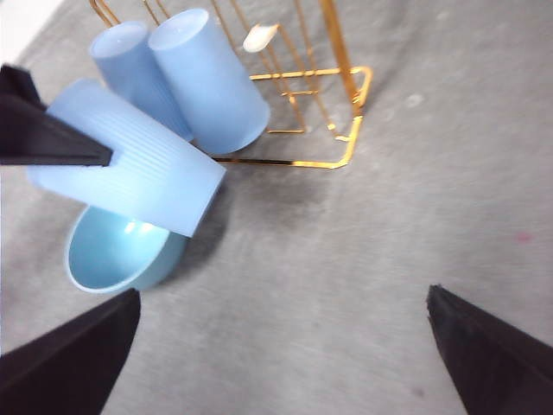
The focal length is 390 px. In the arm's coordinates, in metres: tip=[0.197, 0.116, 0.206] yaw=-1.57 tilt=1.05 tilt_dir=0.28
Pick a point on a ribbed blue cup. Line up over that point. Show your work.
Ribbed blue cup: at (119, 51)
Where the gripper would land: (402, 398)
Gap right in the image ≈ -0.166 m
Gap up in the image ≈ 0.260 m
Image right, in the arm's axes = (cos(yaw), sin(yaw)) = (cos(-1.57), sin(-1.57)) = (0.001, -1.000)
Image up, in the arm's axes = (-sin(yaw), cos(yaw)) = (1.000, 0.001)
Move = gap right × image right + gap up × image up = -0.166 × (0.001, -1.000) + 0.260 × (1.000, 0.001) = (0.260, 0.166) m
Target = tip + move = (0.197, 0.116) + (0.260, 0.166) = (0.457, 0.282) m
Distance to move = √(0.260² + 0.166²) = 0.308 m
Lined up before the move (within 0.02 m)? 0.308 ≥ 0.02, so no
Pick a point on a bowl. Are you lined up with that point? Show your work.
Bowl: at (117, 252)
Where the gripper would land: (402, 398)
Gap right in the image ≈ -0.259 m
Gap up in the image ≈ 0.148 m
Image right, in the arm's axes = (cos(yaw), sin(yaw)) = (cos(-1.57), sin(-1.57)) = (0.001, -1.000)
Image up, in the arm's axes = (-sin(yaw), cos(yaw)) = (1.000, 0.001)
Move = gap right × image right + gap up × image up = -0.259 × (0.001, -1.000) + 0.148 × (1.000, 0.001) = (0.148, 0.259) m
Target = tip + move = (0.197, 0.116) + (0.148, 0.259) = (0.345, 0.375) m
Distance to move = √(0.148² + 0.259²) = 0.298 m
Lined up (within 0.02 m)? 0.298 ≥ 0.02, so no
